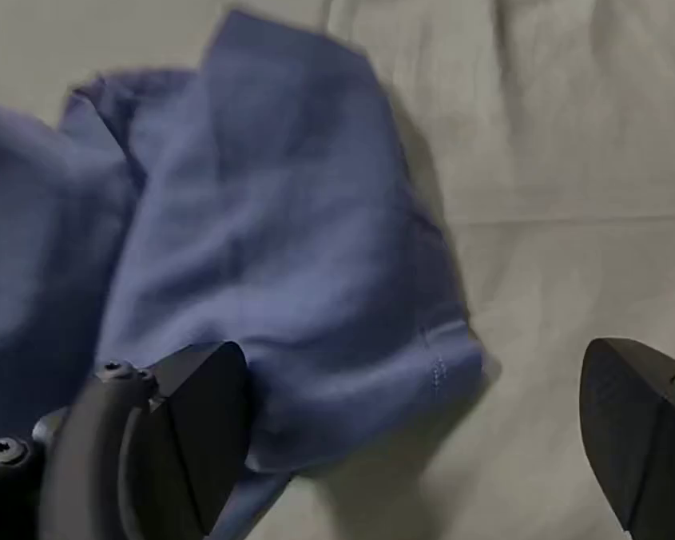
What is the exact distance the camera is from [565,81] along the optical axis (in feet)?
0.66

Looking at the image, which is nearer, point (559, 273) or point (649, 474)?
point (649, 474)

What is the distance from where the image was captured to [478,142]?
0.18 m

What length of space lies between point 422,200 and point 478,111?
0.198 feet

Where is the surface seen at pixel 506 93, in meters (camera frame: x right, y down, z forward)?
(0.082, -0.085, 0.197)

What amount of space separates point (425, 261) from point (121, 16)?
0.23 m

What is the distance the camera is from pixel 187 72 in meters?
0.20

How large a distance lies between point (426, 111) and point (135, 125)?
0.443 feet

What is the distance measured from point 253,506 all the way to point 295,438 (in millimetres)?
41

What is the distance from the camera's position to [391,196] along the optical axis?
0.558 ft

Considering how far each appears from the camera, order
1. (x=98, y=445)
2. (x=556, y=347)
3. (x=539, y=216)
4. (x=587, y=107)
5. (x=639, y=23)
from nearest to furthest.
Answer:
(x=98, y=445) < (x=556, y=347) < (x=539, y=216) < (x=587, y=107) < (x=639, y=23)

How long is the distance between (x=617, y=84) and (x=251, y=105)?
0.20 metres

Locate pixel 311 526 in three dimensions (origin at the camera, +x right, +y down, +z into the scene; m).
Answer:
(-0.010, 0.079, 0.129)

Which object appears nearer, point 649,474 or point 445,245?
point 649,474

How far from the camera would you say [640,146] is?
7.16 inches

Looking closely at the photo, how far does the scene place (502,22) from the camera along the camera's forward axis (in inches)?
8.70

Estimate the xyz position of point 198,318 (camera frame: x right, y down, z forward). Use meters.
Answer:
(-0.058, 0.022, 0.188)

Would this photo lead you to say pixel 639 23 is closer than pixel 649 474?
No

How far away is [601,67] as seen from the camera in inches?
8.06

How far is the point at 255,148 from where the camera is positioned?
0.20m

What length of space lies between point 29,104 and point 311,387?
20.1 centimetres

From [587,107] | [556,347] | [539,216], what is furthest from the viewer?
[587,107]

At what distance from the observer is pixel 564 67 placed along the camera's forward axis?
20.5cm
